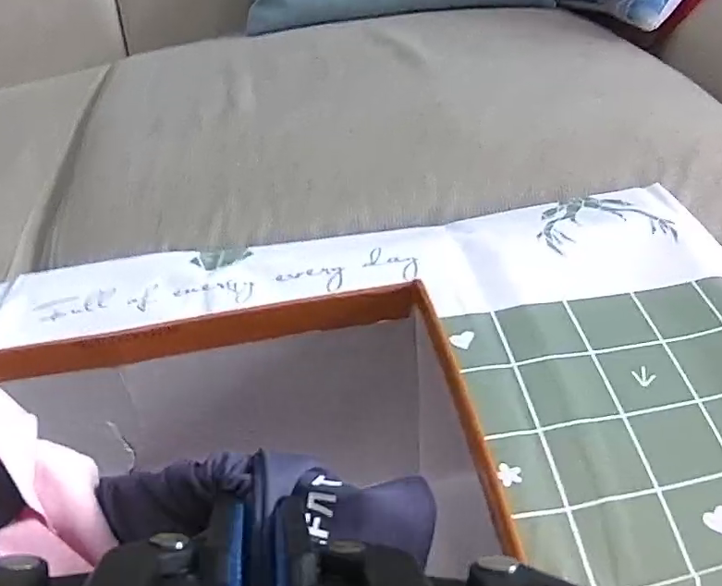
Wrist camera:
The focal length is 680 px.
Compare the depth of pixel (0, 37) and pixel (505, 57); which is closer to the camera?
pixel (505, 57)
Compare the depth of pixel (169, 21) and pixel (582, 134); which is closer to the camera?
pixel (582, 134)
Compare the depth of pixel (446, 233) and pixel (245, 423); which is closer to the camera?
pixel (245, 423)
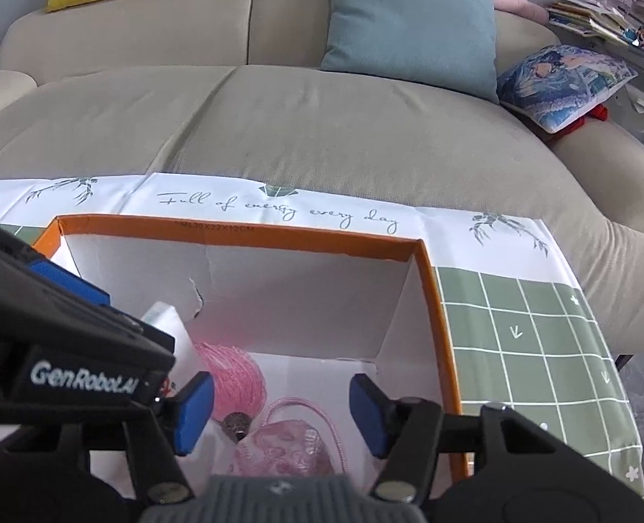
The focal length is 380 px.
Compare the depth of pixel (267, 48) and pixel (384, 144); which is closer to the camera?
pixel (384, 144)
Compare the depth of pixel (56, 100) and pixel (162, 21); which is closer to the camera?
pixel (56, 100)
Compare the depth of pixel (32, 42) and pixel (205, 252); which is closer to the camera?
pixel (205, 252)
